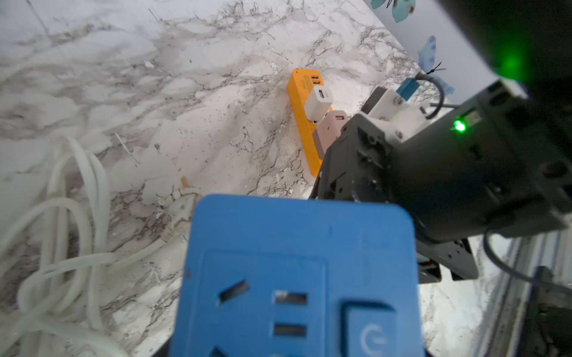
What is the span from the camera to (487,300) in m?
0.318

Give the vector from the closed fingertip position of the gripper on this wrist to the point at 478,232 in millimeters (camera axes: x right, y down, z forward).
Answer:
(84, -30, -6)

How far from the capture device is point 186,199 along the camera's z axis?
23.0 centimetres

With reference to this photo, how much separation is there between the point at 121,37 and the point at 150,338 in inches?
13.76

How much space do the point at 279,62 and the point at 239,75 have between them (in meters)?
0.081

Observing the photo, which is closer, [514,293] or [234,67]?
[234,67]

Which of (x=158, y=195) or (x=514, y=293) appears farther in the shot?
(x=514, y=293)

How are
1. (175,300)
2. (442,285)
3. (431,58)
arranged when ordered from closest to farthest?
1. (175,300)
2. (442,285)
3. (431,58)

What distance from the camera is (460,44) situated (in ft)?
1.440

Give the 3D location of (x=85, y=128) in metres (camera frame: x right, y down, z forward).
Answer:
(-0.228, -0.057, 0.225)

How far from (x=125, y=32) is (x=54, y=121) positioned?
0.149m

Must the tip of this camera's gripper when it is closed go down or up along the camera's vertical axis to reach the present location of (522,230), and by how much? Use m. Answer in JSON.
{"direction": "up", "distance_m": 0.033}

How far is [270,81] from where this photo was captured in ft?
1.084

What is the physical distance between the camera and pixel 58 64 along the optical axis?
9.38 inches

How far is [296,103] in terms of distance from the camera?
30.8 centimetres

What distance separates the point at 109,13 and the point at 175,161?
0.232 meters

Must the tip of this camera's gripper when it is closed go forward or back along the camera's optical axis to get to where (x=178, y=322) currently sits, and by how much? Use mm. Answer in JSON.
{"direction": "back", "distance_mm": 52}

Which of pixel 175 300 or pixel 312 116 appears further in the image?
pixel 312 116

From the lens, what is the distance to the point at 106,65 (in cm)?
25.6

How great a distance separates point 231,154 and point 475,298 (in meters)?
0.423

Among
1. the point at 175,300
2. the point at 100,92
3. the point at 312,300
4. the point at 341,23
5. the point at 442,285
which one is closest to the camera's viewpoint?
the point at 312,300

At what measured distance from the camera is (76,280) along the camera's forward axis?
16.7 centimetres

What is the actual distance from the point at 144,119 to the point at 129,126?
1.8cm

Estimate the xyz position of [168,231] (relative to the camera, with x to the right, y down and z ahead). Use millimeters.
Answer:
(-124, 47, 206)

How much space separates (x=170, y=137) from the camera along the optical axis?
0.250m

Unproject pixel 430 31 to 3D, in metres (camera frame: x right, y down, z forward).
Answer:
(0.328, -0.327, 0.464)

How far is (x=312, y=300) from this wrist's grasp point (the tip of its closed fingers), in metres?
0.056
